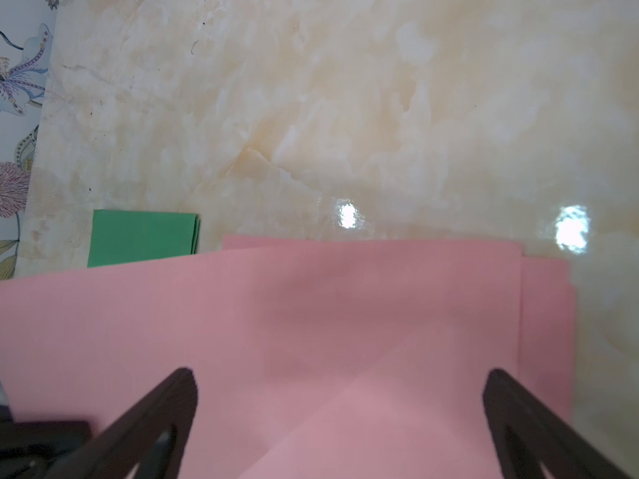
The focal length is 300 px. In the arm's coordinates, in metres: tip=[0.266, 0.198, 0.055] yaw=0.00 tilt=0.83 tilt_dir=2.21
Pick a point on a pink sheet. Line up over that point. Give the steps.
Pink sheet: pixel (548, 294)
Where the gripper would land: (392, 362)
Offset right in the picture: about 0.057 m
Offset up in the picture: about 0.028 m
Picture right, in the arm's axes = (cos(yaw), sin(yaw)) = (cos(0.00), sin(0.00)) = (1.000, 0.000)
Picture up, in the arm's axes = (-sin(yaw), cos(yaw)) = (0.000, 1.000)
Move = offset right * picture right + offset up * picture up = 0.057 * (1.000, 0.000) + 0.028 * (0.000, 1.000) = (0.057, 0.028) m
New position = tip + move = (0.266, 0.198) + (0.057, 0.028) = (0.323, 0.226) m
Distance to move = sqrt(0.057^2 + 0.028^2) = 0.064 m
Lined up before moving (within 0.02 m)? 0.064 >= 0.02, so no
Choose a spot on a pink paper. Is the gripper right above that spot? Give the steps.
Pink paper: pixel (82, 348)
Where the gripper would land: (392, 362)
Offset right in the picture: about -0.090 m
Offset up in the picture: about 0.008 m
Picture right, in the arm's axes = (cos(yaw), sin(yaw)) = (cos(0.00), sin(0.00)) = (1.000, 0.000)
Picture up, in the arm's axes = (-sin(yaw), cos(yaw)) = (0.000, 1.000)
Move = offset right * picture right + offset up * picture up = -0.090 * (1.000, 0.000) + 0.008 * (0.000, 1.000) = (-0.090, 0.008) m
New position = tip + move = (0.266, 0.198) + (-0.090, 0.008) = (0.176, 0.206) m
Distance to move = sqrt((-0.090)^2 + 0.008^2) = 0.090 m
Lined up (within 0.02 m)? 0.090 >= 0.02, so no
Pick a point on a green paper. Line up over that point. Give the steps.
Green paper: pixel (130, 237)
Where the gripper would land: (392, 362)
Offset right in the picture: about -0.257 m
Offset up in the picture: about 0.065 m
Picture right, in the arm's axes = (cos(yaw), sin(yaw)) = (cos(0.00), sin(0.00)) = (1.000, 0.000)
Picture up, in the arm's axes = (-sin(yaw), cos(yaw)) = (0.000, 1.000)
Move = offset right * picture right + offset up * picture up = -0.257 * (1.000, 0.000) + 0.065 * (0.000, 1.000) = (-0.257, 0.065) m
New position = tip + move = (0.266, 0.198) + (-0.257, 0.065) = (0.009, 0.263) m
Distance to move = sqrt((-0.257)^2 + 0.065^2) = 0.265 m
Lined up before moving (within 0.02 m)? 0.265 >= 0.02, so no
